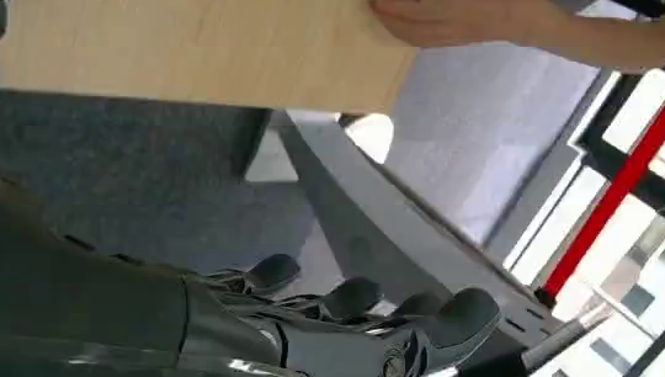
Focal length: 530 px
[request] Is the point at (415, 141) in front of the point at (628, 357), as seen from the camera?
1: Yes
2: No
[reply] 1
[request] What's the as-the-crow-flies distance from the point at (654, 84) to the point at (415, 141)?
1: 2.1 m
2: 1.3 m
3: 0.5 m
4: 0.8 m
[reply] 1
[request] Measure the straight-line distance from the point at (628, 357) to the point at (515, 352).
1: 12.4 m
2: 6.0 m
3: 2.9 m
[reply] 3
[request] Taking 0.6 m as the threshold, is the point at (515, 352) beyond it from the camera?
1: No
2: Yes
[reply] 2
[request] Would you say the point at (648, 83) sits under 7 m away from the camera?
1: No
2: Yes
[reply] 2
[request] Depth reading at the point at (362, 191)?
1: 0.7 m
2: 1.5 m
[reply] 2
[request] Next, the distance between the point at (648, 83) and the point at (658, 96). Use meters.
[reply] 0.1 m
[request] Along the viewing direction, how far away is the point at (658, 96)?
1: 7.0 m
2: 14.8 m
3: 31.5 m
4: 3.3 m
[reply] 4
